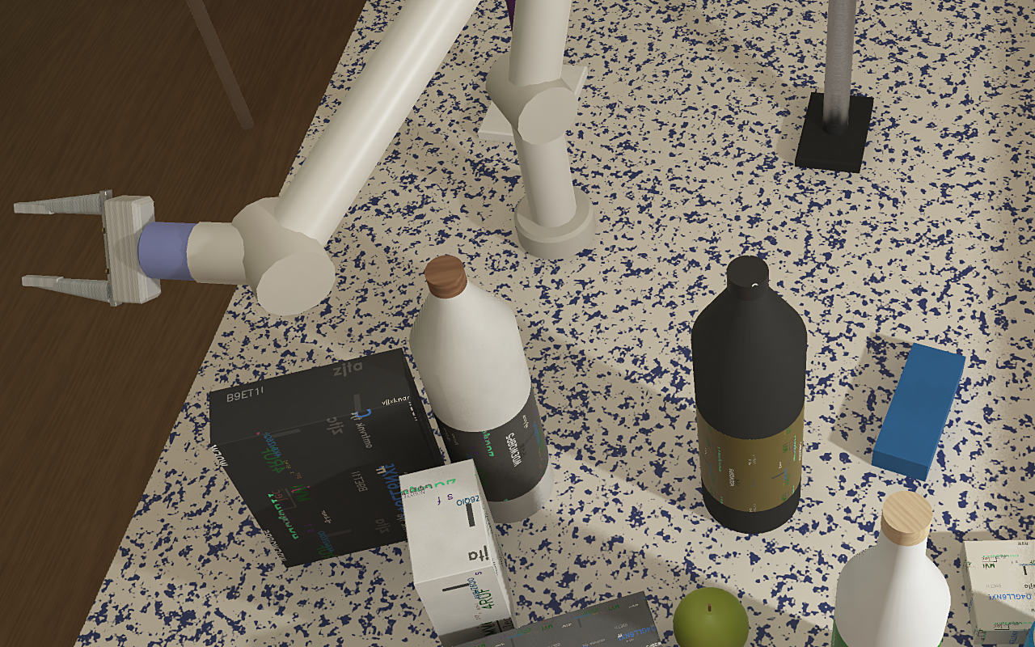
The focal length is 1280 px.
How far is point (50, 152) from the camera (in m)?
2.77
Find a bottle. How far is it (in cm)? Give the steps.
Position in the image: (749, 401)
Edges: (694, 394), (804, 394)
Size in the image = 804 - 694 = 110 px
True size ≈ 8.4 cm
Depth = focal length * true size / size in the image = 1280 * 8.4 / 110 = 97.7 cm
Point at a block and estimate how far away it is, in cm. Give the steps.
Position in the image: (918, 412)
Edges: (891, 401), (945, 420)
Size in the image = sqrt((945 - 891)^2 + (420 - 401)^2) = 57 px
True size ≈ 4.9 cm
Depth = focal length * true size / size in the image = 1280 * 4.9 / 57 = 110.0 cm
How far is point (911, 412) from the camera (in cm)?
115.9
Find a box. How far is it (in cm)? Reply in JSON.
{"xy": [456, 553], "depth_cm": 99.6}
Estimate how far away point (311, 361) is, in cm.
133.4
